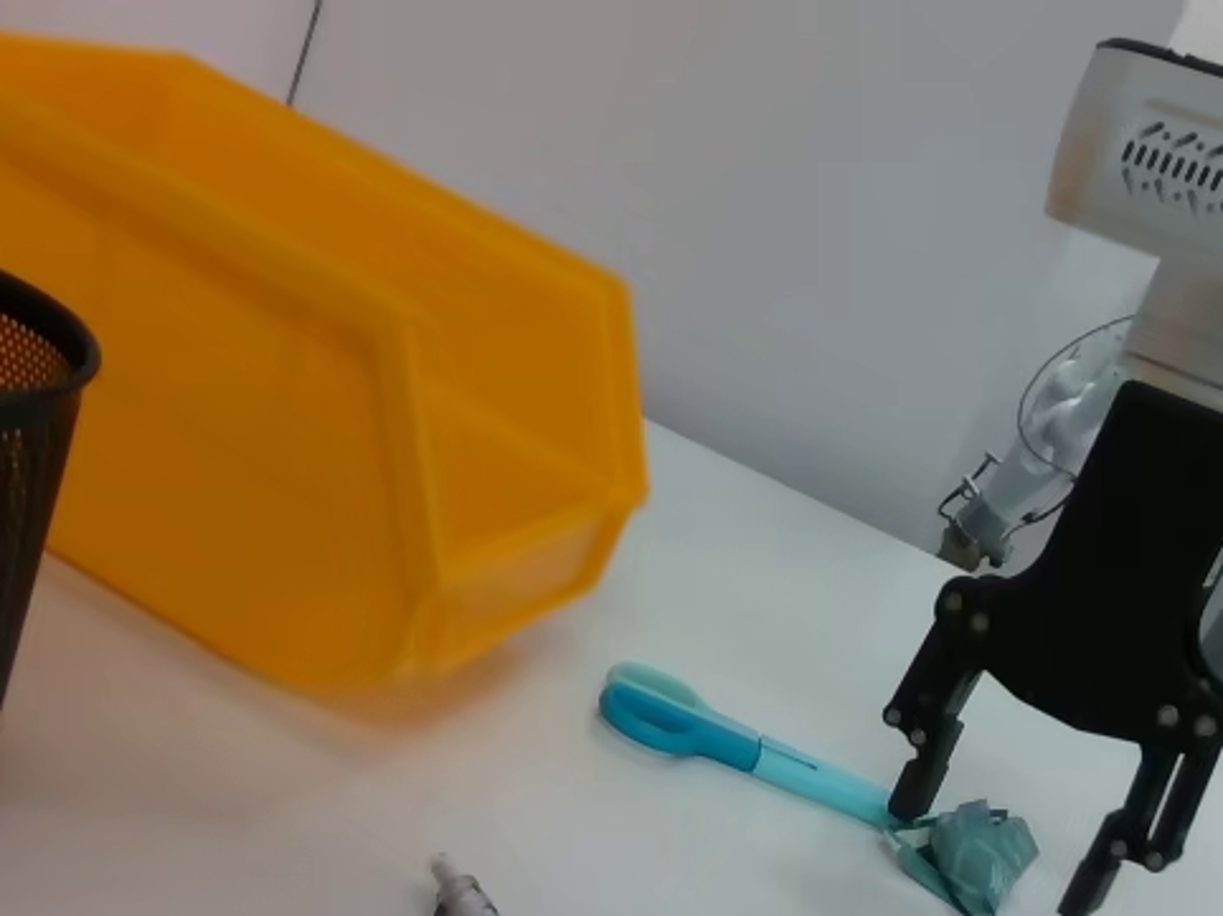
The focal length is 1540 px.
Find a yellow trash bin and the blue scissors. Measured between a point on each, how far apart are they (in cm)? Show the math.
Yellow trash bin: pixel (359, 445), depth ≈ 38.2 cm
Blue scissors: pixel (645, 704), depth ≈ 48.4 cm
Gap across the image ≈ 10.0 cm
Depth gap = 48.4 − 38.2 = 10.2 cm
Straight-line distance = √(gap across the image² + depth gap²) = √(10.0² + 10.2²) = 14.3 cm
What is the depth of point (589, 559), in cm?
49.1
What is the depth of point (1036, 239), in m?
0.772
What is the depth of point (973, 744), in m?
0.582
